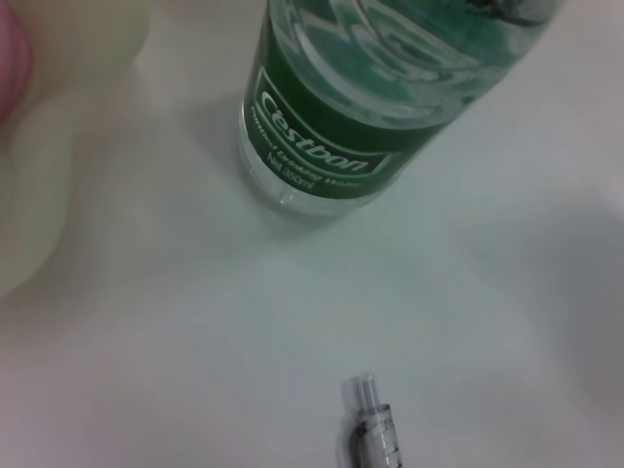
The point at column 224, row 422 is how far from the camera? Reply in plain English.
The distance from the camera to the point at column 224, row 422 is 19.5 centimetres.
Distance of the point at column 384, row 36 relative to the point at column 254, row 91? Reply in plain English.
The straight-line distance between the point at column 254, row 91 and the point at column 384, row 36 is 6.2 centimetres.
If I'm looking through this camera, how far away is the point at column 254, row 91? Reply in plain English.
The estimated depth of the point at column 254, row 91 from the camera is 16.9 centimetres.
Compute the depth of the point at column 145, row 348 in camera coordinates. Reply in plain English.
The depth at the point at column 145, row 348 is 19.6 centimetres.
